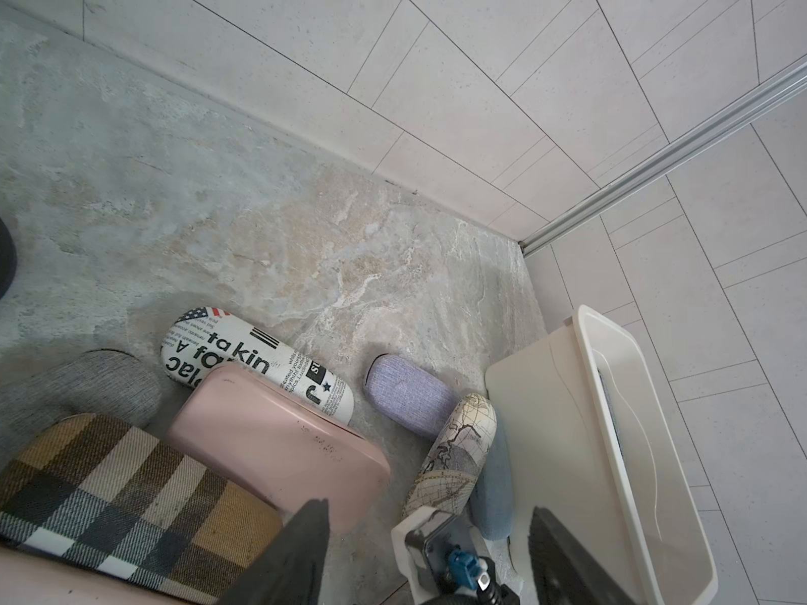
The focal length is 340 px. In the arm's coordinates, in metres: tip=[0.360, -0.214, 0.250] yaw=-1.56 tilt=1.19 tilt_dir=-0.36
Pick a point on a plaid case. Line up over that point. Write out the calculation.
Plaid case: pixel (118, 487)
Where the gripper would land: (228, 534)
Gap right in the picture ≈ -0.064 m
Gap up in the picture ≈ 0.018 m
Picture right, in the arm's axes = (cos(yaw), sin(yaw)) = (cos(-1.56), sin(-1.56)) = (0.011, -1.000)
Picture up, in the arm's axes = (-sin(yaw), cos(yaw)) = (1.000, 0.011)
Move = gap right · picture right + gap up · picture up = -0.064 · (0.011, -1.000) + 0.018 · (1.000, 0.011) = (0.017, 0.064) m
Goal = tip + move = (0.360, -0.214) + (0.017, 0.064) = (0.377, -0.150) m
Distance to move = √(0.017² + 0.064²) = 0.066 m
Lined up already (within 0.02 m)? 0.066 ≥ 0.02, so no
